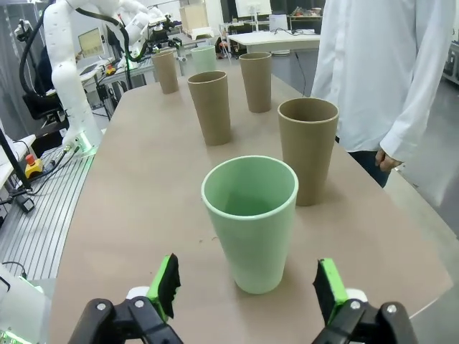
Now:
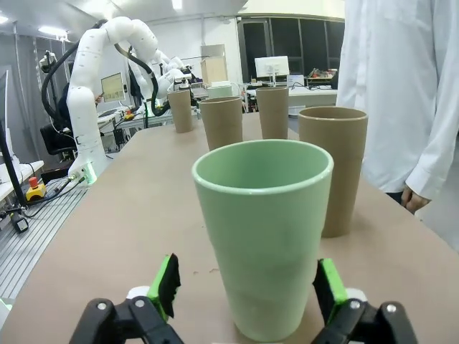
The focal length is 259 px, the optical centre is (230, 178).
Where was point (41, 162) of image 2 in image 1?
[33, 136]
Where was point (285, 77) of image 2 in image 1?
[268, 16]
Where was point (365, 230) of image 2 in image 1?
[335, 199]
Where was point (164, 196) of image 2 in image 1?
[163, 169]
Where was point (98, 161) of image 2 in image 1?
[90, 129]
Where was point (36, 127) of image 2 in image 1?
[16, 91]
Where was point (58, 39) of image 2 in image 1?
[29, 2]
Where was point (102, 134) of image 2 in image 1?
[86, 92]
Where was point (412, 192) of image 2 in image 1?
[385, 154]
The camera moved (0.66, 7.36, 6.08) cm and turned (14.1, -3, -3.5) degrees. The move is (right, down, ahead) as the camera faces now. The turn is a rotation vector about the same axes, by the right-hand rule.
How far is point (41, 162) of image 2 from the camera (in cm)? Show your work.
In image 1: (33, 136)
Lens distortion: too large to triangulate
Depth by eye ≈ 107.6 cm
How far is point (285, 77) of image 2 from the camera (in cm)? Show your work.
In image 1: (268, 16)
Lens distortion: too large to triangulate
Depth by eye ≈ 489.1 cm
